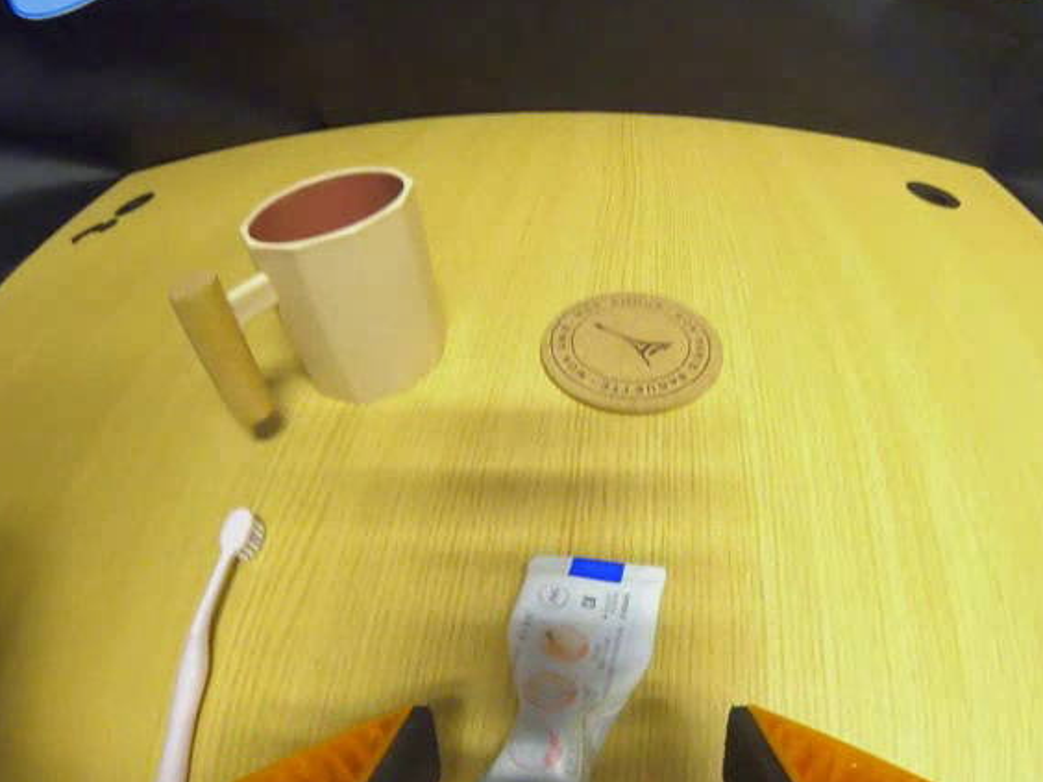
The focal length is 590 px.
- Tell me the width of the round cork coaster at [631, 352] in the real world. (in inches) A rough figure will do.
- 3 inches
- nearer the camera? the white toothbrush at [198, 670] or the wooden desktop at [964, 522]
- The white toothbrush
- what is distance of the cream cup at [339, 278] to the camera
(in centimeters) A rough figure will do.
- 21 centimeters
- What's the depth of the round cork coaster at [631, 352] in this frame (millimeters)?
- 286 millimeters
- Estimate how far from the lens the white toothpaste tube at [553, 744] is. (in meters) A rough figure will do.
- 0.15 meters
